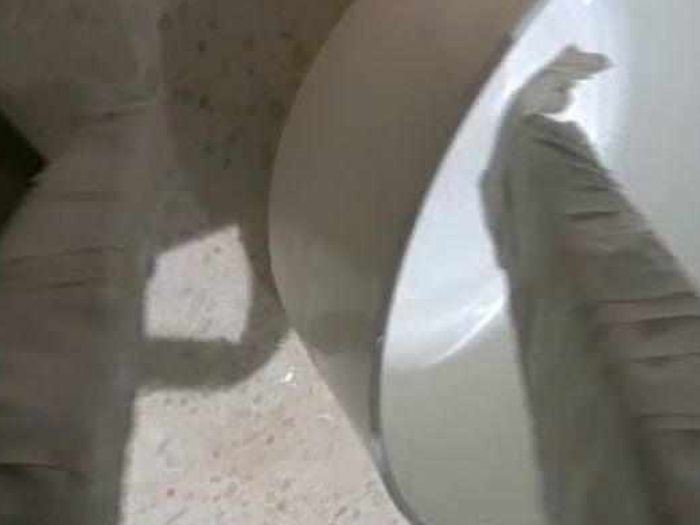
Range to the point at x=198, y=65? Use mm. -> 146 mm.
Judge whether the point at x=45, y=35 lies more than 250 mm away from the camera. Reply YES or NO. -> NO.
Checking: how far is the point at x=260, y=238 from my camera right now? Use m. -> 0.170 m.
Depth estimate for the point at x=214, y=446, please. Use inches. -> 7.1 in.
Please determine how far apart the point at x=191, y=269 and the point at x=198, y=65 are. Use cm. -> 3.8 cm.
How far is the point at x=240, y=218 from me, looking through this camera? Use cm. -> 16.5 cm.
